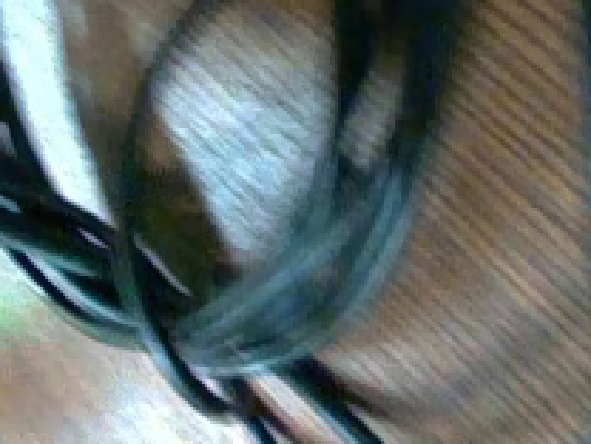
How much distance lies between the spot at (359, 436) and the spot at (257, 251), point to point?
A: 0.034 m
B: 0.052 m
A
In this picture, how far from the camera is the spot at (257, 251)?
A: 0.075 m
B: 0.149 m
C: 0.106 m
B
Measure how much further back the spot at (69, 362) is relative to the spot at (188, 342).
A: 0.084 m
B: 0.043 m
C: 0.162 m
B
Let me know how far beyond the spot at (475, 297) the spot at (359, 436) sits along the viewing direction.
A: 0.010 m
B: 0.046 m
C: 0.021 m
C
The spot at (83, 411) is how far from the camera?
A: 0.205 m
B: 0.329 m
A
